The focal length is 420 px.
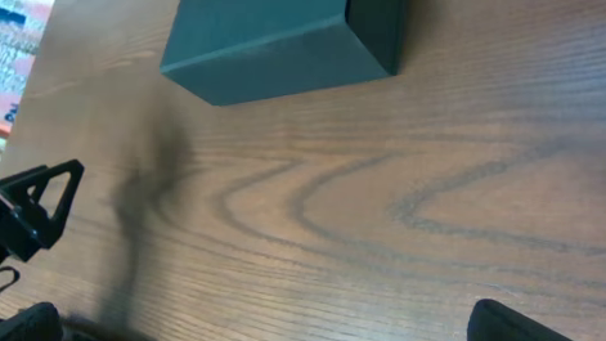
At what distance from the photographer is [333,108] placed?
0.378 m

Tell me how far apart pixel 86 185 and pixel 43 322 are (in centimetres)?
57.9

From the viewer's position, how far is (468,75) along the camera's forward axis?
12.54 inches

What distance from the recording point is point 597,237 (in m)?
0.247

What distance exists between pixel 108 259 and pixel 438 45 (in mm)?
440

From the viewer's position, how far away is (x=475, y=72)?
316 millimetres

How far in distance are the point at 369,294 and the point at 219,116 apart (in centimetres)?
26.1

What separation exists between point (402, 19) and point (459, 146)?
12.4cm

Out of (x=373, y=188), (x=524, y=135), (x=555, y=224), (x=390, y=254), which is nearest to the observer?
(x=555, y=224)

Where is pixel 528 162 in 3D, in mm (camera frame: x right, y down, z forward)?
(141, -5, 279)

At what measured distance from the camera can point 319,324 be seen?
12.65 inches

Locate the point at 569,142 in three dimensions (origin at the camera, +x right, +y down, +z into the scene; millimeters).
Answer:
(160, -17, 270)

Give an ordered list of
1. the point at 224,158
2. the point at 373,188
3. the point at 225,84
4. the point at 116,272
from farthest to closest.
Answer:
the point at 116,272
the point at 224,158
the point at 225,84
the point at 373,188

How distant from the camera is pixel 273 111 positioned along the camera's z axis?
1.378ft

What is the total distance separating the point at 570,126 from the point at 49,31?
3.376 ft

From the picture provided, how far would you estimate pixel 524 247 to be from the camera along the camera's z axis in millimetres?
265

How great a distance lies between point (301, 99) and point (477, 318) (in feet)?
1.069

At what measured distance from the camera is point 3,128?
1070 millimetres

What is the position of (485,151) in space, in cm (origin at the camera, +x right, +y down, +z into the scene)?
(12.2, -1.3, 29.5)

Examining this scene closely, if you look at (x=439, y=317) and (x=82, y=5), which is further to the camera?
(x=82, y=5)

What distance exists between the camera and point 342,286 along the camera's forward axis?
321mm

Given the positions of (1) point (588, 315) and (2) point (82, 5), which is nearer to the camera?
(1) point (588, 315)

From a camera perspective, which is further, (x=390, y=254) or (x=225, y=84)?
(x=225, y=84)
